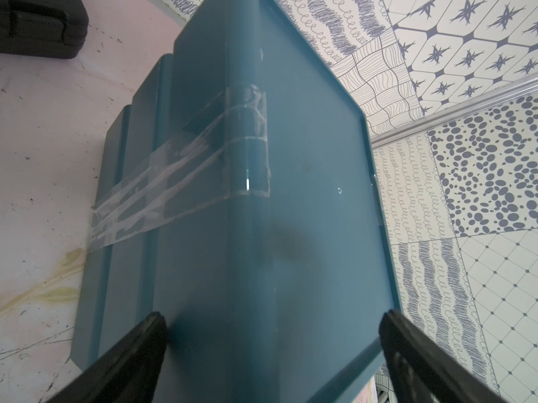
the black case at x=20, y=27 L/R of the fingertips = left
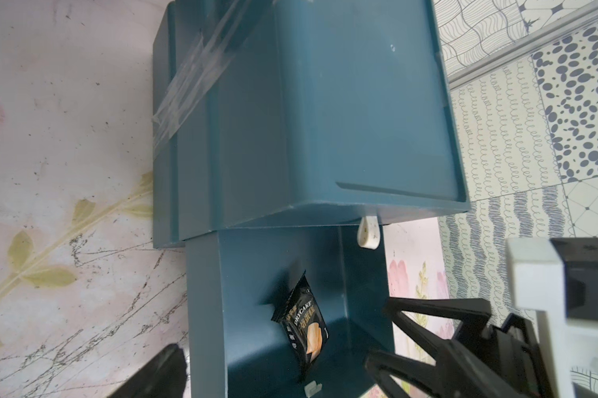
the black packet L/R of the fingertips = left
